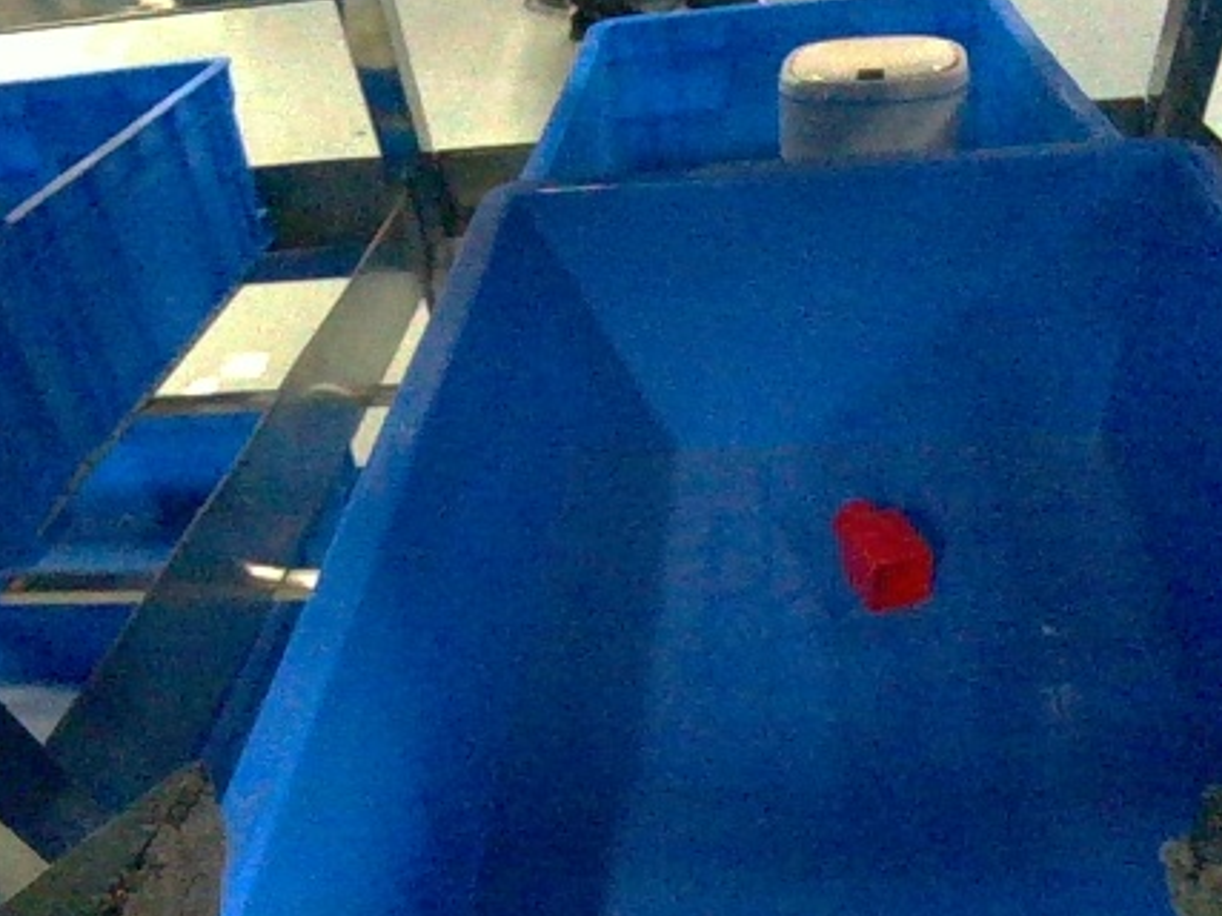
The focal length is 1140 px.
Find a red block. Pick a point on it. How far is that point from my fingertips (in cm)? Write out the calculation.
Where the fingertips would meet: pixel (694, 807), depth ≈ 10.1 cm
Red block: pixel (885, 556), depth ≈ 57.1 cm
Ahead = object depth − fingertip depth = 57.1 − 10.1 = 47.0 cm
Right of the fingertips ≈ 13.7 cm
Down from the fingertips ≈ -1.9 cm
Distance = √(ahead² + right² + down²) = √(47.0² + 13.7² + (-1.9)²) = 49.0 cm
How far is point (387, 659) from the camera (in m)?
0.385
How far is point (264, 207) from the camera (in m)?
1.051
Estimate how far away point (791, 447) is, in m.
0.690
